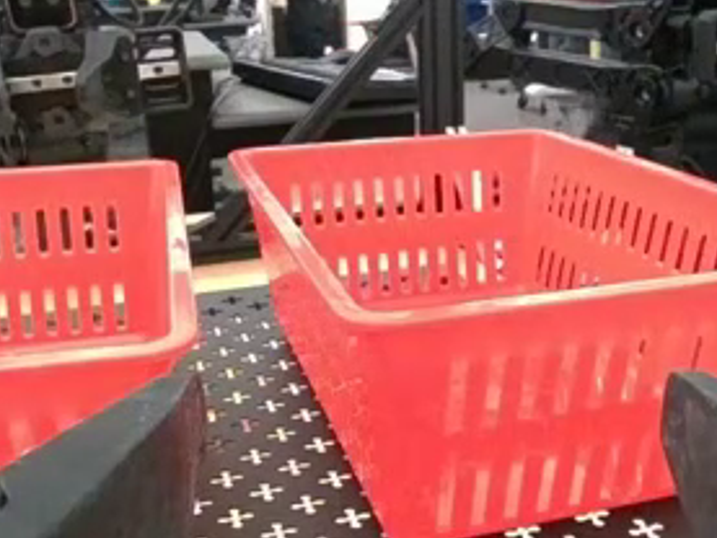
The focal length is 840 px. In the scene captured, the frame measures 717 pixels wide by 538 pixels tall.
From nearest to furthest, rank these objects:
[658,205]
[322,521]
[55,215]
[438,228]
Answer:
1. [322,521]
2. [658,205]
3. [55,215]
4. [438,228]

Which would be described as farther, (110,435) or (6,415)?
(6,415)

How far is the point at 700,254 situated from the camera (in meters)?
0.217

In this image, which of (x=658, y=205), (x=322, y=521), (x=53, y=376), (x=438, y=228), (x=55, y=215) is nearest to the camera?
(x=53, y=376)

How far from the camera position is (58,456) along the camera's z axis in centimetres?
7.9

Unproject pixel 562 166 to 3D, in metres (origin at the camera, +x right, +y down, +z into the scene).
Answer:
(0.068, -0.034, 0.280)

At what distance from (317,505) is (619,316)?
82 mm

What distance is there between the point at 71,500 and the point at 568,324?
4.05 inches

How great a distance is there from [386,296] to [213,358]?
0.064m

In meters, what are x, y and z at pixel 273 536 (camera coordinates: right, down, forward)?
(-0.018, 0.058, 0.182)

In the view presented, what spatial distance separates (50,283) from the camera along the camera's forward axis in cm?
26.3

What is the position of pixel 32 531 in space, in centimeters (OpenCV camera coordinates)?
(-2.5, 2.0, 6.4)

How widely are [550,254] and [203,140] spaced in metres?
0.928

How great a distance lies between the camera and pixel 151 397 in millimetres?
96

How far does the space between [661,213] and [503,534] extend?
0.340 feet

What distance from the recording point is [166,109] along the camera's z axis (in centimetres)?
60.7

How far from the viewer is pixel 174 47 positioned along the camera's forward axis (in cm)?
58.6

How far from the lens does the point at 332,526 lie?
18.5 cm

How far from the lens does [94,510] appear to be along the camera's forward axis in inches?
2.85

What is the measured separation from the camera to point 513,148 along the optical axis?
11.55 inches

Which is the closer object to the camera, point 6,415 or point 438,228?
point 6,415

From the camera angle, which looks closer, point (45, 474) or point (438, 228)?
point (45, 474)

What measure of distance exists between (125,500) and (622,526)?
0.429 ft
